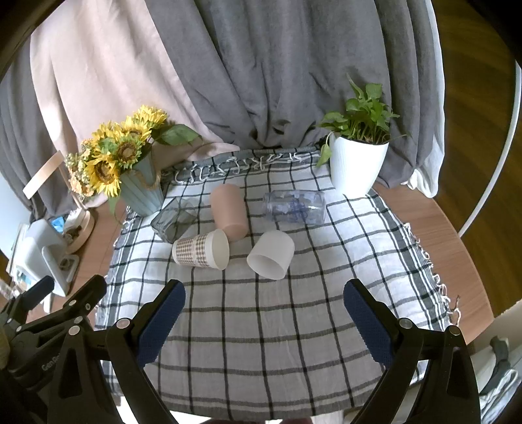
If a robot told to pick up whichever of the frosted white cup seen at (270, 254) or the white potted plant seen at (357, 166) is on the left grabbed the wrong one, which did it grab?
the white potted plant

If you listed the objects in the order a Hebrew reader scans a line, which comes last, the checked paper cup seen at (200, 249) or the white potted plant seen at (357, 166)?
the checked paper cup

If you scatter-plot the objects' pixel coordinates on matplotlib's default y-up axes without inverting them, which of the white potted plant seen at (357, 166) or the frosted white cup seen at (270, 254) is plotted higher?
the frosted white cup

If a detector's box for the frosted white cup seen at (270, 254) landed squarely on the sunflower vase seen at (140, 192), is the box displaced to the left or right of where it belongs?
left

